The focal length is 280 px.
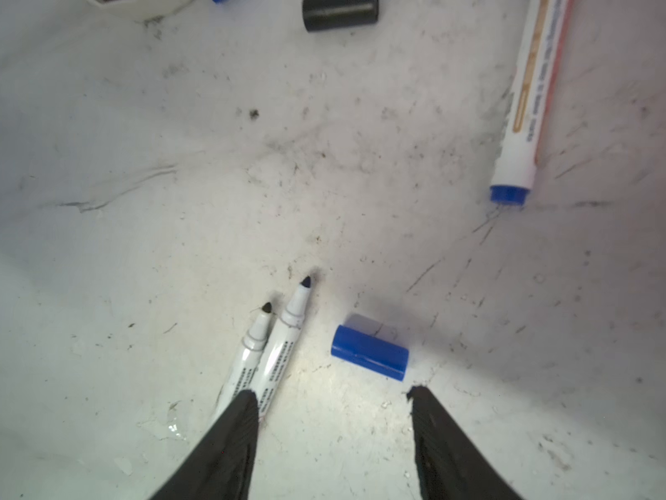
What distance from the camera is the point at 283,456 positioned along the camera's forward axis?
156 millimetres

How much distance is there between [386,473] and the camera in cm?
13.8

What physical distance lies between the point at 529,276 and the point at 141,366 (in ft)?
0.748

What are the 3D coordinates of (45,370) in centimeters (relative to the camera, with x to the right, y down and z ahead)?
(-22.6, 8.8, 22.0)

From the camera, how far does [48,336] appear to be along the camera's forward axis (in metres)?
0.218

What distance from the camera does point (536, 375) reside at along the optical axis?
0.116 meters

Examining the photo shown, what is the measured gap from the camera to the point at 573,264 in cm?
11.1

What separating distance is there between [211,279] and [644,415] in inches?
7.92

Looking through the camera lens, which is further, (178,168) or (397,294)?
(178,168)

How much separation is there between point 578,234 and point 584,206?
0.010 m

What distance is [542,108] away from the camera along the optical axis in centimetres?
10.1

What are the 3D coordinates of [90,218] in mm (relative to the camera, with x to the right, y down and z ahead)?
(-173, -21, 197)

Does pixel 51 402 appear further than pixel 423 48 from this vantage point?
Yes

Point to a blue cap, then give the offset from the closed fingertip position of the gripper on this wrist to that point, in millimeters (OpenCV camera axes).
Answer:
[369, 346], offset (19, -7, 33)

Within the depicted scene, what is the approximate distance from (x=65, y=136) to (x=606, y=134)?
319mm

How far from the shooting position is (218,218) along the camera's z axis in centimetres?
16.2

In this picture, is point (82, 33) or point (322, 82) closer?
point (322, 82)

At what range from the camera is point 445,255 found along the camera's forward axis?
4.92 inches
